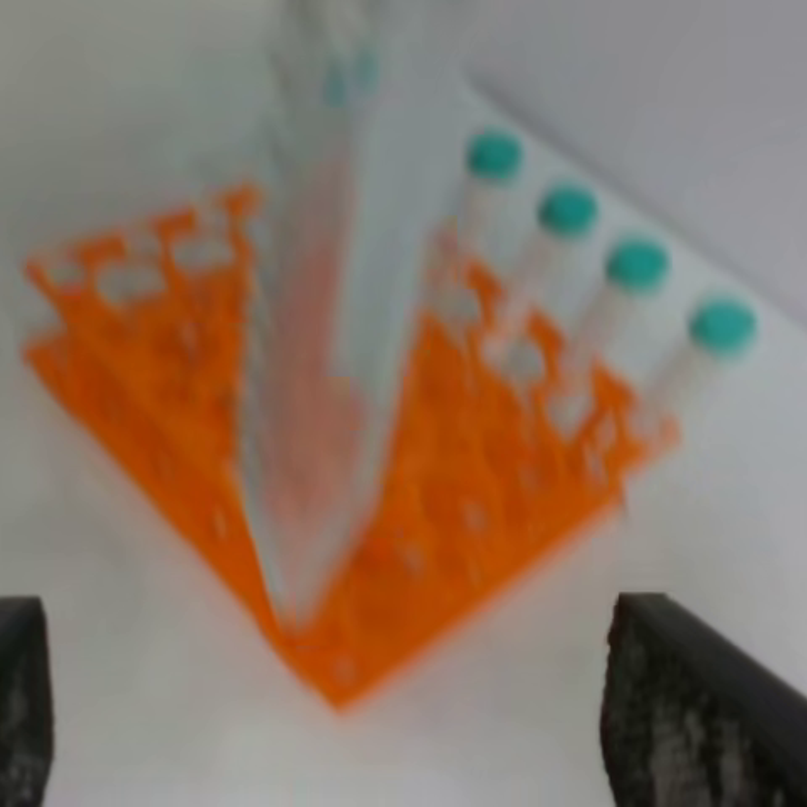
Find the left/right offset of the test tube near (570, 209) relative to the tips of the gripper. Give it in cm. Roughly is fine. right 10
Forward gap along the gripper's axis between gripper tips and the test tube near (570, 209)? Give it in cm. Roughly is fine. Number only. 27
